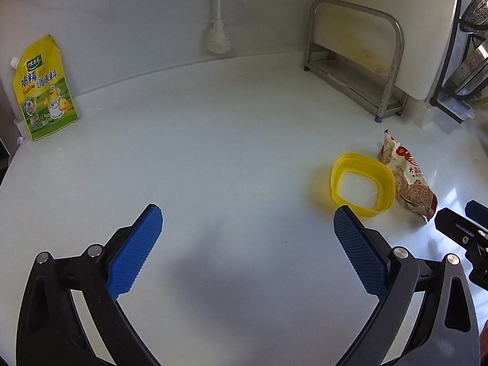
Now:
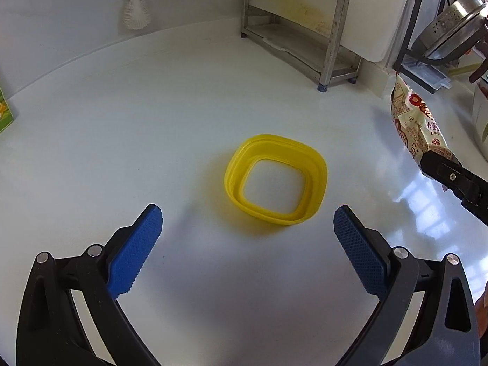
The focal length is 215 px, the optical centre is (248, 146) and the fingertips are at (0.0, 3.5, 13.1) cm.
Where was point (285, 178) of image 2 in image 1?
[364, 185]
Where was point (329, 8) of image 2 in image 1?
[387, 55]
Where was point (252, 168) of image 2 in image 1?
[342, 177]
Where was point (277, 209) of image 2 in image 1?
[362, 206]
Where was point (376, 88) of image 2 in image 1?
[416, 120]
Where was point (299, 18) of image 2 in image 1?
[361, 60]
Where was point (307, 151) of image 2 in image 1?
[379, 166]
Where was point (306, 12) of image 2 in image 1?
[367, 55]
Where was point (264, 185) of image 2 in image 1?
[350, 190]
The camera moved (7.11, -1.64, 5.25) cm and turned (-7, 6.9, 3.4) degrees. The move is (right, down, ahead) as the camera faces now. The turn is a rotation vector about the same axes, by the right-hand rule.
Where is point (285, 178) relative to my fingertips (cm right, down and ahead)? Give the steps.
In image 1: (364, 185)
Lens distortion: too large to triangulate
Depth ≈ 17.1 cm
Right of the camera = (x − centre x) × depth ÷ focal length = (285 − 248) × 17.1 ÷ 215 = 2.9 cm
Down from the camera = (y − centre y) × depth ÷ focal length = (178 − 146) × 17.1 ÷ 215 = 2.5 cm
From the fingertips = (right, down, depth) − fingertips = (2.9, 2.5, 17.1) − (0.0, 3.5, 13.1) = (2.9, -1.0, 4.0) cm
Between the fingers? no
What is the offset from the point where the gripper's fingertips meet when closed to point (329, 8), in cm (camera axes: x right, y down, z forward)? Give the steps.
In image 1: (387, 55)
Lens distortion: too large to triangulate
Depth ≈ 19.6 cm
Right of the camera ≈ 9.3 cm
Down from the camera ≈ -15.8 cm
From the fingertips = (right, down, depth) − fingertips = (9.3, -15.8, 19.6) − (0.0, 3.5, 13.1) = (9.3, -19.3, 6.5) cm
Between the fingers? no
